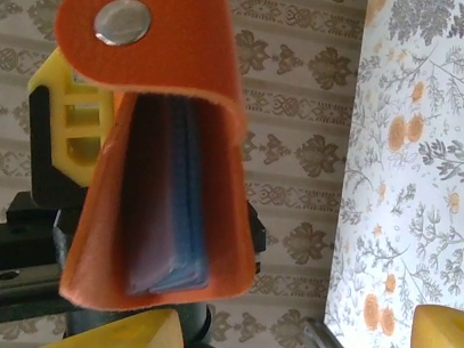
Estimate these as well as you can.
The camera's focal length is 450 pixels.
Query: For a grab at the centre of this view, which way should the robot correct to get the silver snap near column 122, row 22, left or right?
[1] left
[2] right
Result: 1
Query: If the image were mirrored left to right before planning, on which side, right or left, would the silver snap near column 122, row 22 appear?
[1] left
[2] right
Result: 2
